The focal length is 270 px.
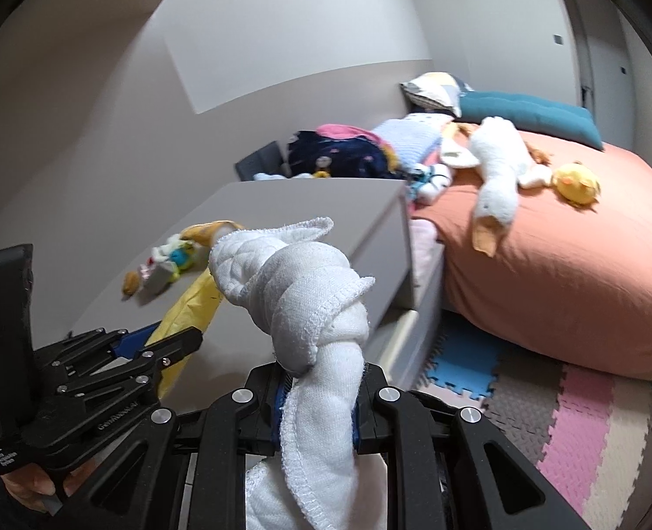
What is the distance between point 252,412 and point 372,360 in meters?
0.500

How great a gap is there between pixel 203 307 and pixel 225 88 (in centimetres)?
69.9

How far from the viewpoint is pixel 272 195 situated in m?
0.508

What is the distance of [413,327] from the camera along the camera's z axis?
1.947ft

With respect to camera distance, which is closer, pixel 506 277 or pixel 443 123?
pixel 506 277

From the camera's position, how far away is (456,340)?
927 mm

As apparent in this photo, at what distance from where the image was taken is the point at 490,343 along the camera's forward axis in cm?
86.1

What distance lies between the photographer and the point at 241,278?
134 mm

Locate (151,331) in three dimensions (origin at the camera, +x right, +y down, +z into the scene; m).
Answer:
(-0.128, 0.048, 0.163)

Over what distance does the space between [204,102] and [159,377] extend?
70.0 centimetres

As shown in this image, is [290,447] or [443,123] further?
[443,123]

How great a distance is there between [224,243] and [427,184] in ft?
2.634

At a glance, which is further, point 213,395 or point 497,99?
point 497,99

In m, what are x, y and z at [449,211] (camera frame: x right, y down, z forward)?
(0.386, -0.170, 0.766)

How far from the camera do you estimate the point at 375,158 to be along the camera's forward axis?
2.081 feet

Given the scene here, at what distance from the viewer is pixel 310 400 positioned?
0.239 feet

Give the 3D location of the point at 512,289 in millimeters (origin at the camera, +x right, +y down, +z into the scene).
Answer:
(562, 67, 663)

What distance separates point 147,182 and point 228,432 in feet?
2.089

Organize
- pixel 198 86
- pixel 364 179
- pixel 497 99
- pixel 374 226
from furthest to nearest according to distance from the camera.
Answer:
1. pixel 497 99
2. pixel 198 86
3. pixel 364 179
4. pixel 374 226

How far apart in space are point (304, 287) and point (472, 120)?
1.880 meters

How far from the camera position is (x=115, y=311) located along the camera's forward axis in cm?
36.8

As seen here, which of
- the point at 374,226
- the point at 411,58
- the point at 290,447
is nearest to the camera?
the point at 290,447

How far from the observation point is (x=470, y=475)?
44 millimetres
